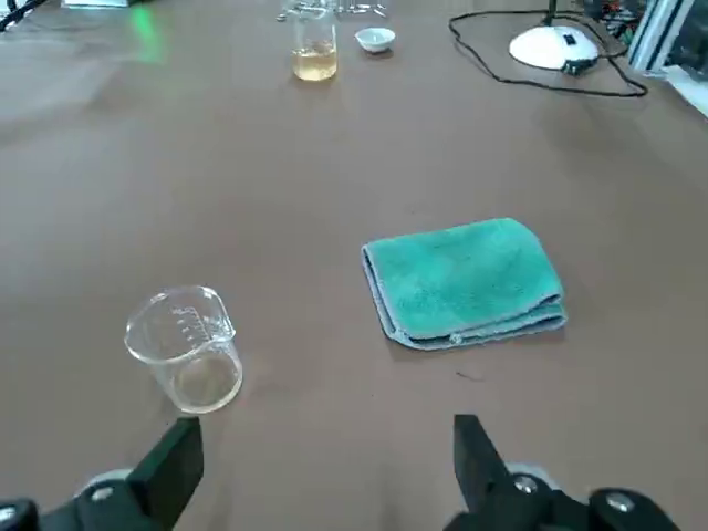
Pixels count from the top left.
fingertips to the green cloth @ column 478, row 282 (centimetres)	22.6
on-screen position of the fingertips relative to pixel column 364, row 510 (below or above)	above
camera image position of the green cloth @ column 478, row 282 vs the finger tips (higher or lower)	higher
